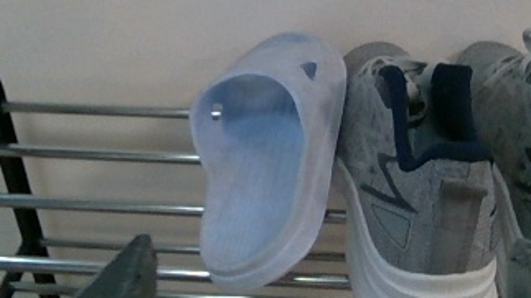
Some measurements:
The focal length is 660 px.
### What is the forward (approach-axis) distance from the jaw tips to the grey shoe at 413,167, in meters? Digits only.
0.195

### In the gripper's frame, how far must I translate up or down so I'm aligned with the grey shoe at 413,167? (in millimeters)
120 down

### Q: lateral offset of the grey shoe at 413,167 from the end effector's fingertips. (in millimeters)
58 right

